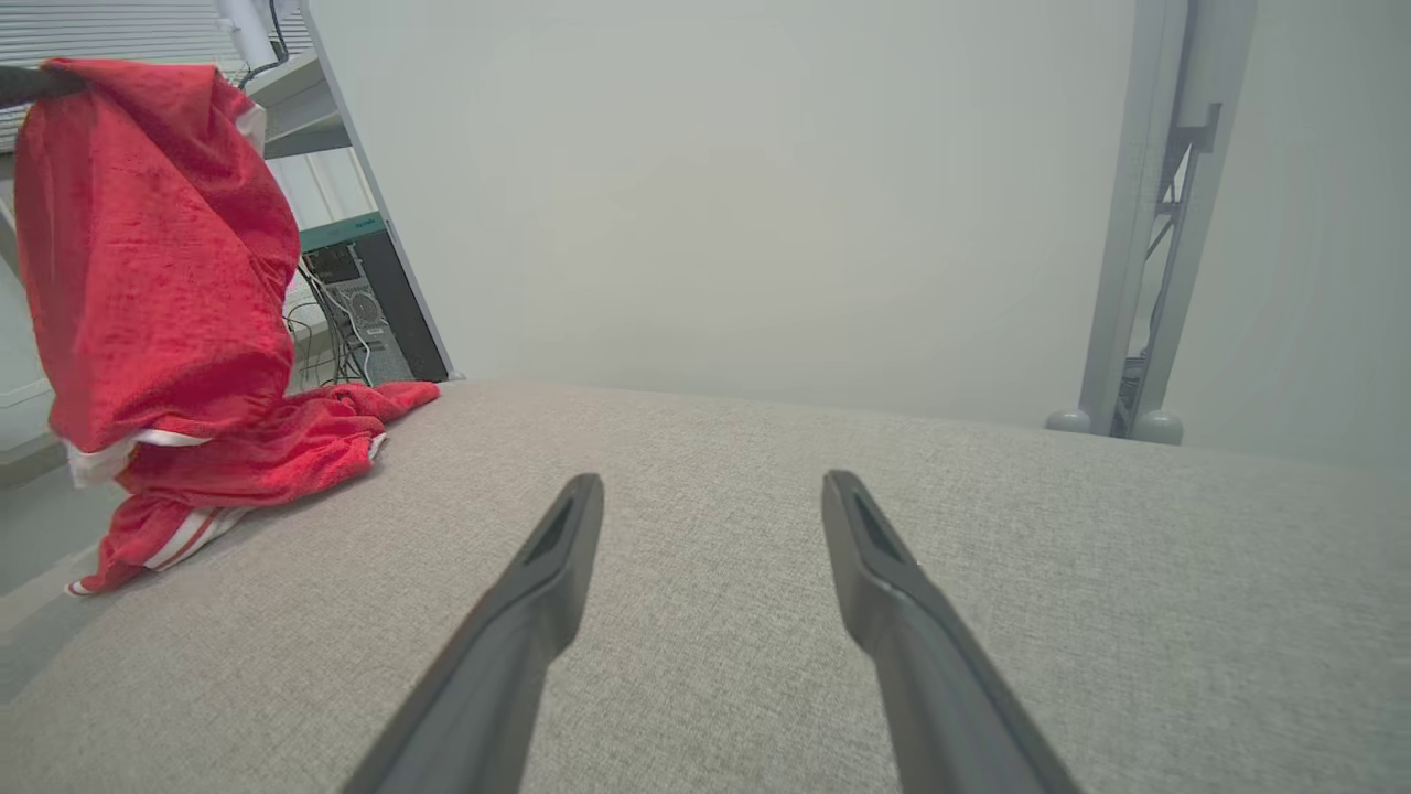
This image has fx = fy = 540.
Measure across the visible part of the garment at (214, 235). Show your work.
Physical size ≈ 27.2 cm
Endpoints: (189, 65), (255, 509)
Size in the image = sqrt((255 - 189)^2 + (509 - 65)^2) = 449 px
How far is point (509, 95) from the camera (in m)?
0.647
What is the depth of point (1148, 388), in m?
0.487
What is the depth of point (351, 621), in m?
0.226
